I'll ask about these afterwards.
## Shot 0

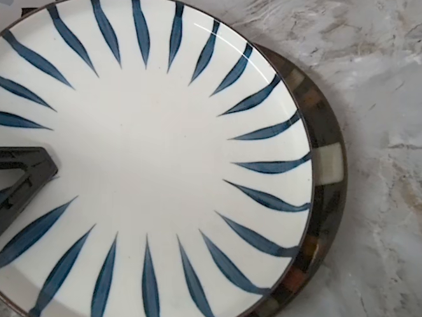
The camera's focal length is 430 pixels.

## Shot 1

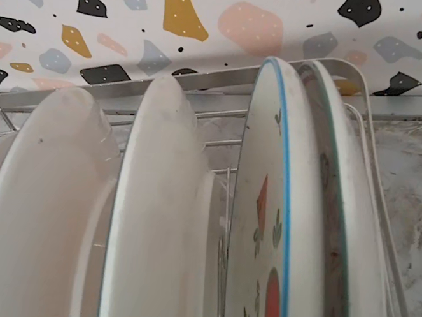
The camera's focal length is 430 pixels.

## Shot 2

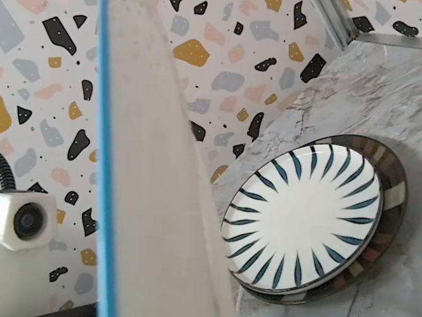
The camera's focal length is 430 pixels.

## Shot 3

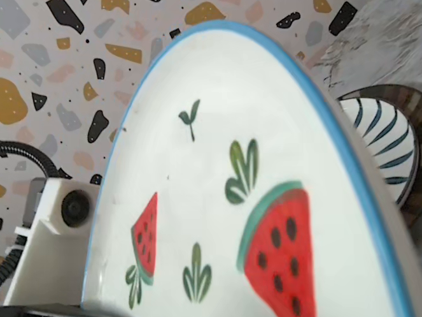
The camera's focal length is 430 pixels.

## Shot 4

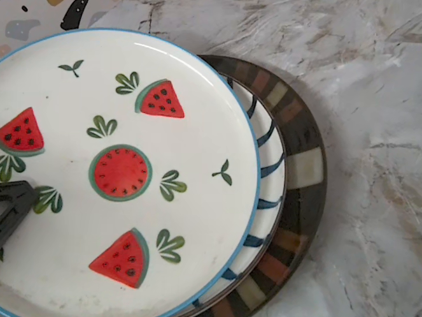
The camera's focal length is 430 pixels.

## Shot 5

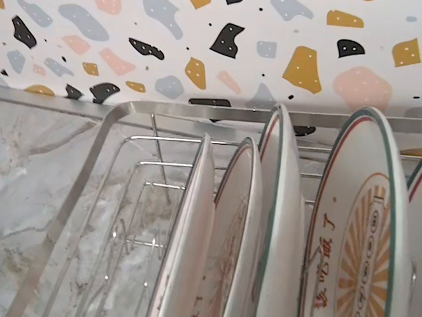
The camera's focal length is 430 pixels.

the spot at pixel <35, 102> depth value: 58.4 cm.
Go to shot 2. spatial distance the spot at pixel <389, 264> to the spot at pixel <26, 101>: 53.9 cm.
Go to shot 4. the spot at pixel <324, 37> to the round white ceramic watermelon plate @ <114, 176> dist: 22.0 cm.
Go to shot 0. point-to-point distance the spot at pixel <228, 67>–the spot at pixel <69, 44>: 10.1 cm.
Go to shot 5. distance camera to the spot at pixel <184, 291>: 21.7 cm.
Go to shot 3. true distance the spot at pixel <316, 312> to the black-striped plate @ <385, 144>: 36.9 cm.
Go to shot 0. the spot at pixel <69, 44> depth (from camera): 25.9 cm.
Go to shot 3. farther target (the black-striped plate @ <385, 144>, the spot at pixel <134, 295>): The black-striped plate @ <385, 144>.
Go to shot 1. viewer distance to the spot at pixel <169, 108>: 16.9 cm.
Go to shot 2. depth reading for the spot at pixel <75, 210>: 72.0 cm.
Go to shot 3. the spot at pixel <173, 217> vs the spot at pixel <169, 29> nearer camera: The spot at pixel <173, 217>.
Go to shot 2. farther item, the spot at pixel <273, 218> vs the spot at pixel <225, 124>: The spot at pixel <225, 124>.
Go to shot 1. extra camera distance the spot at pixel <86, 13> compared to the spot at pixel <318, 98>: 25.3 cm.
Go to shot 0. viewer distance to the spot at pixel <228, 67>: 28.2 cm.
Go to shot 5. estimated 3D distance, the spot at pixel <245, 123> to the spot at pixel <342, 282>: 24.9 cm.
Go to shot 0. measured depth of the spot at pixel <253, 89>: 27.8 cm.
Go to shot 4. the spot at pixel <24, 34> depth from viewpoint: 50.3 cm.
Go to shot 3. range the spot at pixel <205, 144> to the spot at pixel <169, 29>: 54.7 cm.
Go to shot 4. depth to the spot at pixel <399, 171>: 29.7 cm.
